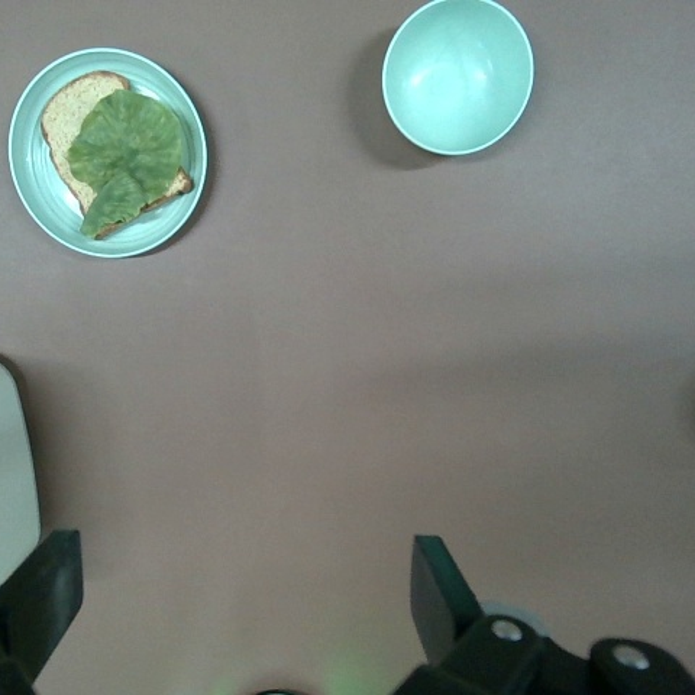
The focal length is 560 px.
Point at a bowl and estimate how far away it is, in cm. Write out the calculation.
Location: (459, 65)
Endpoints: (382, 77), (533, 77)
Size in pixels = 533 - 382 = 151 px
Real size ≈ 13.4 cm
Distance from the camera = focal length * real size / size in pixels = 560 * 13.4 / 151 = 49.7 cm
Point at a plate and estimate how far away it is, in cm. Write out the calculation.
Location: (48, 199)
Endpoints: (107, 48), (107, 257)
Size in pixels = 257 - 48 = 209 px
Real size ≈ 20.1 cm
Distance from the camera = focal length * real size / size in pixels = 560 * 20.1 / 209 = 53.9 cm
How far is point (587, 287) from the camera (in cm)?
58.8
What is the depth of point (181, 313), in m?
0.609
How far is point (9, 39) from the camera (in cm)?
55.7
